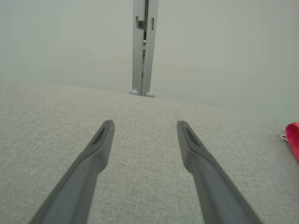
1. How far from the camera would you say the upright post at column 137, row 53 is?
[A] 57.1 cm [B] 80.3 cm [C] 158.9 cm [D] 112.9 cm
A
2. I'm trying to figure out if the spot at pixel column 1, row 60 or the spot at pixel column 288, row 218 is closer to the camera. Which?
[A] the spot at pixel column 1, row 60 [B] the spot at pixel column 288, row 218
B
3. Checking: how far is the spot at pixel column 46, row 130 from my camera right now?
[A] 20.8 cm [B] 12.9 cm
A
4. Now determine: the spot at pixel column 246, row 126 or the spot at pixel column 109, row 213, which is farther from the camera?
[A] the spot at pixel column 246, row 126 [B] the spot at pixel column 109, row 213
A
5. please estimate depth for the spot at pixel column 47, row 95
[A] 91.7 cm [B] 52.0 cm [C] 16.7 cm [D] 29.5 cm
D
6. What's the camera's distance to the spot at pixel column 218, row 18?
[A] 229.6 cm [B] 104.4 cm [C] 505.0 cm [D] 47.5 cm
D
